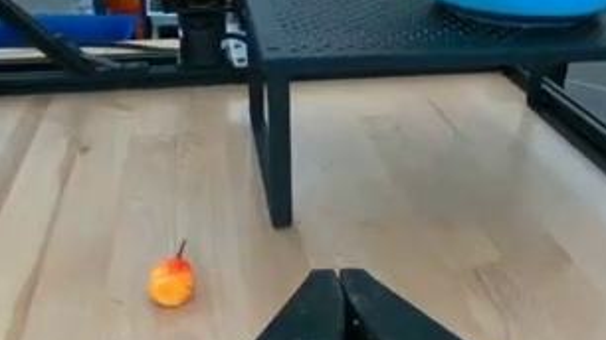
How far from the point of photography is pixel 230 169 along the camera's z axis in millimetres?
573

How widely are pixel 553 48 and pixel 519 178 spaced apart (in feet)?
0.480

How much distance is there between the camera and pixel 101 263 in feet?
1.460

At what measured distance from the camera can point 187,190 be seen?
536 millimetres

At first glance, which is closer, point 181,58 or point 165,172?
point 165,172

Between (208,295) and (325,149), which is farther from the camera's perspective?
(325,149)

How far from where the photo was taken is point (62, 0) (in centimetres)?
308.2

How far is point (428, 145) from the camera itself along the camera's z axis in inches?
24.45

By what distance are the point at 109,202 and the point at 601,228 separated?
39.0cm

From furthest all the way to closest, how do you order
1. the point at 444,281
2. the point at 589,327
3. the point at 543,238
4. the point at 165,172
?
the point at 165,172
the point at 543,238
the point at 444,281
the point at 589,327

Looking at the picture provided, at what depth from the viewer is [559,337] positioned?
39.2 centimetres

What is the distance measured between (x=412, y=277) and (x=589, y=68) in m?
3.339

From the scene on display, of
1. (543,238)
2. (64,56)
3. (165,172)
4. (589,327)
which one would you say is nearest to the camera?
(589,327)

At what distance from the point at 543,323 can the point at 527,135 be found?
287 millimetres

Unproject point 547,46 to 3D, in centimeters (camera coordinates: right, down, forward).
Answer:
(17.1, -8.6, 45.5)

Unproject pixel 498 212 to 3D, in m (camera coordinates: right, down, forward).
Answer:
(0.156, 0.034, 0.518)

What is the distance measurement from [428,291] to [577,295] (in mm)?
98

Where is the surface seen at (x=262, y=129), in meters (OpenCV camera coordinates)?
(-0.040, -0.039, 0.618)

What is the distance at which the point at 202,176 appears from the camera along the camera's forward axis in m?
0.557

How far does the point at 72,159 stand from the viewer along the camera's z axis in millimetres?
582

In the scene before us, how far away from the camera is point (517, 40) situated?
0.468 meters

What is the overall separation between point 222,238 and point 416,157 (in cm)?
21.6

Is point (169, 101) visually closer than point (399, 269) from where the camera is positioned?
No
